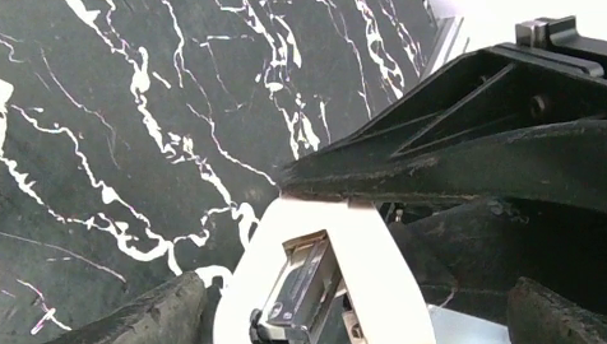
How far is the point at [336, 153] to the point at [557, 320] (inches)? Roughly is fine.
3
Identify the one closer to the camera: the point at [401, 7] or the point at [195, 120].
point at [195, 120]
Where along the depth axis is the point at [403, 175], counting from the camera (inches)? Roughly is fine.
6
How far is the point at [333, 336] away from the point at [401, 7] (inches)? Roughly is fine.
12
